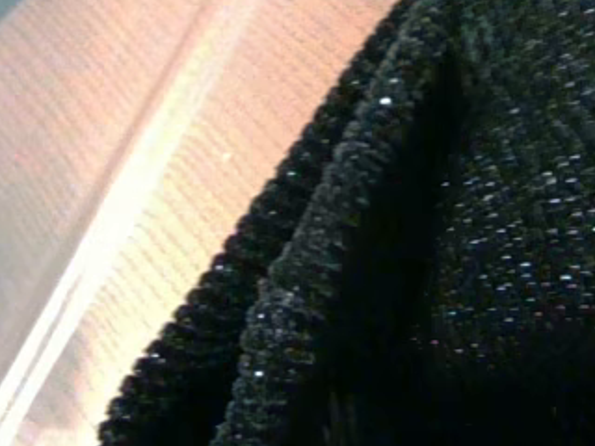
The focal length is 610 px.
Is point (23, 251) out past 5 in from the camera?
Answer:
yes
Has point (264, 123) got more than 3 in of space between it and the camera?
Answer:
yes
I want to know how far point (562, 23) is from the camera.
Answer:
approximately 5.0 in
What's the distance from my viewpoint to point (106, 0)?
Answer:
approximately 7.2 in
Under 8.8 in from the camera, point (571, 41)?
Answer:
yes
